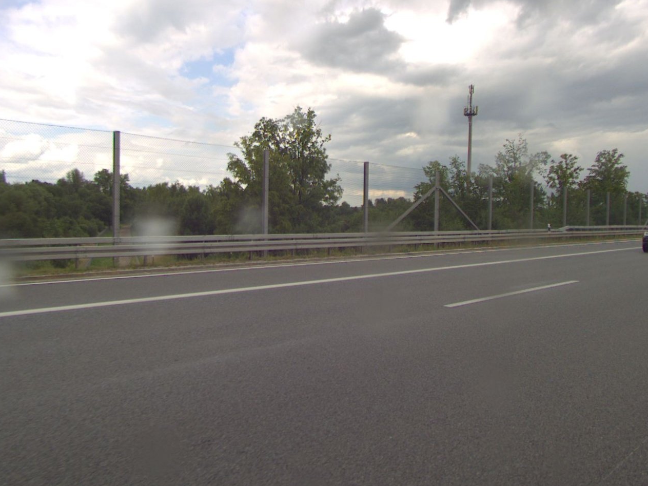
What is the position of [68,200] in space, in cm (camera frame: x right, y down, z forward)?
(-739, -116, 1407)

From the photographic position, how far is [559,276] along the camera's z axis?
13956 mm

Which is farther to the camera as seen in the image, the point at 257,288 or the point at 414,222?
the point at 414,222

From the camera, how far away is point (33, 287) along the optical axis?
1025 cm

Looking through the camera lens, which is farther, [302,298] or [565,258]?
[565,258]

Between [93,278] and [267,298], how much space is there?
16.6ft

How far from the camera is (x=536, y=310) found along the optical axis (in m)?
8.63

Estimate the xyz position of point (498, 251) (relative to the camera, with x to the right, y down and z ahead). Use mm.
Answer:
(7706, 341, 23543)

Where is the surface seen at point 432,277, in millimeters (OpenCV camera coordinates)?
(2697, 816, 13152)

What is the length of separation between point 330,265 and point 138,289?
704 cm

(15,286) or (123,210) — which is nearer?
(15,286)

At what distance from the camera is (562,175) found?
78804 millimetres

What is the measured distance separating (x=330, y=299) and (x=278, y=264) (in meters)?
7.16

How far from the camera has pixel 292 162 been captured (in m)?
41.3

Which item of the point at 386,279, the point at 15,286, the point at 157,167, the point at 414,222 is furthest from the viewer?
the point at 414,222

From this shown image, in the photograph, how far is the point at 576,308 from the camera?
9.03m

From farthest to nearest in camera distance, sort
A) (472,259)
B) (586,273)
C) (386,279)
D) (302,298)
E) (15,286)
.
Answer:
(472,259) → (586,273) → (386,279) → (15,286) → (302,298)

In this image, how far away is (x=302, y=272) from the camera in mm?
13760

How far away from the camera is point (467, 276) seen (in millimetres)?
13478

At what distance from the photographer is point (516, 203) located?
7921 centimetres

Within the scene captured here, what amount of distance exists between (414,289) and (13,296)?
25.9ft

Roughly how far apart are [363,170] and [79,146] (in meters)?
12.7

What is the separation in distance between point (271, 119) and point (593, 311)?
35577 millimetres
